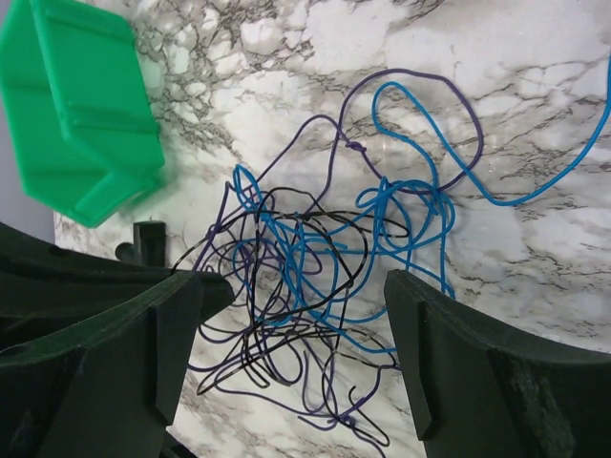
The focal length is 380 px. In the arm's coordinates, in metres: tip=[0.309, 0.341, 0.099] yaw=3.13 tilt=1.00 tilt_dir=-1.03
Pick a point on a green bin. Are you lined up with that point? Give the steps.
Green bin: pixel (83, 128)
Spot straight below the gripper: (386, 257)
Error right in the picture ~ -0.207 m
Error up in the picture ~ 0.088 m
Picture right, in the arm's axes = (cos(yaw), sin(yaw)) = (cos(3.13), sin(3.13)) = (-1.000, 0.012)
Picture up, in the arm's axes = (-sin(yaw), cos(yaw)) = (-0.012, -1.000)
Move = error right * picture right + error up * picture up = -0.207 * (-1.000, 0.012) + 0.088 * (-0.012, -1.000) = (0.206, -0.090) m
Goal = tip + move = (0.309, 0.341) + (0.206, -0.090) = (0.515, 0.251) m
Distance to move = sqrt(0.206**2 + (-0.090)**2) = 0.225 m
Lined up (within 0.02 m)? 0.225 >= 0.02, so no
